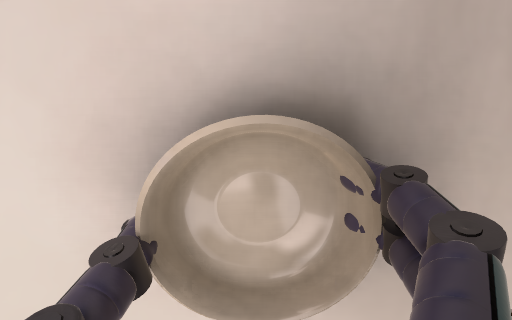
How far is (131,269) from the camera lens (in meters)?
0.07

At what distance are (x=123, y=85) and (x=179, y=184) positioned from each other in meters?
0.03

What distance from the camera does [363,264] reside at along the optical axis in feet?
0.29

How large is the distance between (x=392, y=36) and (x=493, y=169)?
0.199 ft

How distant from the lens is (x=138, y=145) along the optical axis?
0.324 feet

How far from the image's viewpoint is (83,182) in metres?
0.10

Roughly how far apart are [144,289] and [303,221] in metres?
0.05

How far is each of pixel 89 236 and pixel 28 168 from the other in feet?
0.10

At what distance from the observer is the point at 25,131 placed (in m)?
0.10

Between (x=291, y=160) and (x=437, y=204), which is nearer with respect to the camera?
(x=437, y=204)

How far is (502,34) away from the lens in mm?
88

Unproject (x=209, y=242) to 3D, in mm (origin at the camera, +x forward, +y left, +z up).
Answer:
(100, 15, -27)

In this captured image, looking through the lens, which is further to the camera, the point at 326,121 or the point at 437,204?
the point at 326,121

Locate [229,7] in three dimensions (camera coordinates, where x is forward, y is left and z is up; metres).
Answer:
(0.083, 0.007, 0.041)

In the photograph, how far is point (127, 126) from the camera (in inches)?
3.78

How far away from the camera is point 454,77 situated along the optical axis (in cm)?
9.3

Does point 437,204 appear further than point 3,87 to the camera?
No

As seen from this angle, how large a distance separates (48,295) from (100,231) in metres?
0.04

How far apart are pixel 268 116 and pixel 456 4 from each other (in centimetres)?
6.3

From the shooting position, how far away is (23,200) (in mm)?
106

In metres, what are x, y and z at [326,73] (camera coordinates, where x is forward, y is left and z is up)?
(0.091, -0.021, 0.026)
